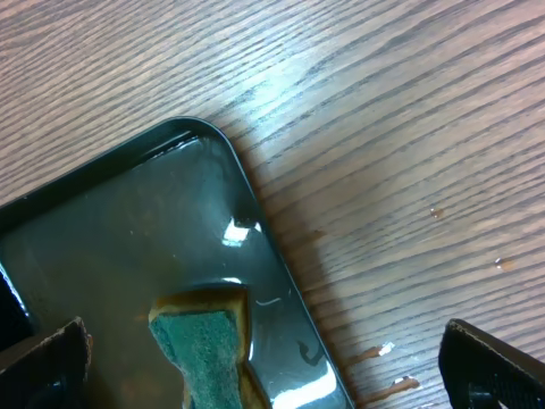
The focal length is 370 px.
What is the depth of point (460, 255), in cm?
20.7
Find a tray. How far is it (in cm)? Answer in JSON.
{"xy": [141, 228], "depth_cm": 22.1}
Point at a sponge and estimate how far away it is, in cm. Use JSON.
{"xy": [199, 318], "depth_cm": 19.6}
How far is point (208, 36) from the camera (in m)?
0.200
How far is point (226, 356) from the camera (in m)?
0.204
